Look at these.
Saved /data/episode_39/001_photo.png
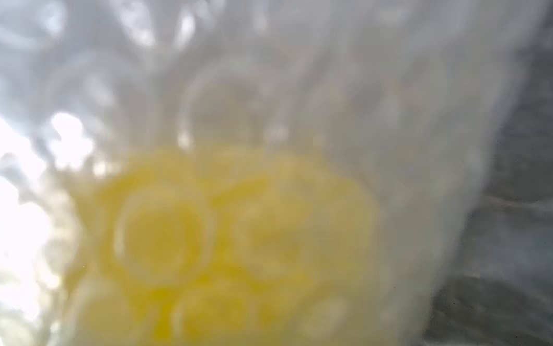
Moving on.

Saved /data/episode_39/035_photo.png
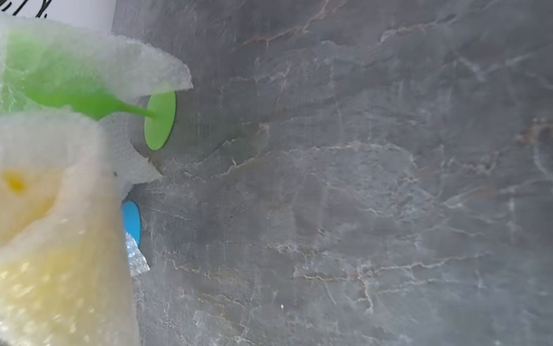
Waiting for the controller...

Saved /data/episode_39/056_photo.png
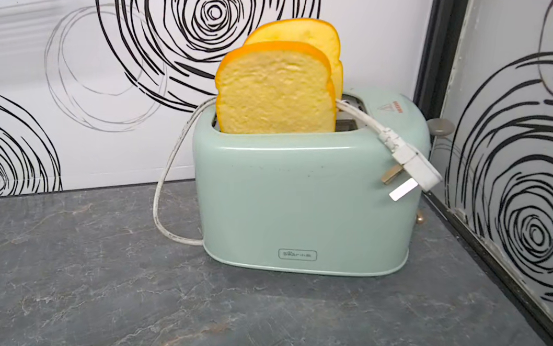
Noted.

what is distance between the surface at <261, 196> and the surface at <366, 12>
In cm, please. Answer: ~34.5 cm
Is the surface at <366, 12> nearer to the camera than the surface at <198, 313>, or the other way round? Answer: the surface at <198, 313>
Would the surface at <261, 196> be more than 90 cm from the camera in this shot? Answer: no
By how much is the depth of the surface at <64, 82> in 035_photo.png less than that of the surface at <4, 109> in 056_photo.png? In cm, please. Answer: 24.6 cm
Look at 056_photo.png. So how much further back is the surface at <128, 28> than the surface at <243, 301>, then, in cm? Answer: ~12.6 cm
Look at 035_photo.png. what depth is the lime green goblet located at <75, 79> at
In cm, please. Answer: ~28.0 cm
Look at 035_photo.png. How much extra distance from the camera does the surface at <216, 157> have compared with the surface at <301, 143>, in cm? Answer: ~6.2 cm
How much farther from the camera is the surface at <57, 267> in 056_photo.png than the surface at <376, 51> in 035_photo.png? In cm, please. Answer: 20.0 cm
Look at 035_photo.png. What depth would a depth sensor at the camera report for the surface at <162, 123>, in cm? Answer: ~37.7 cm
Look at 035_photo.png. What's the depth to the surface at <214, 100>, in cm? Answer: ~31.4 cm
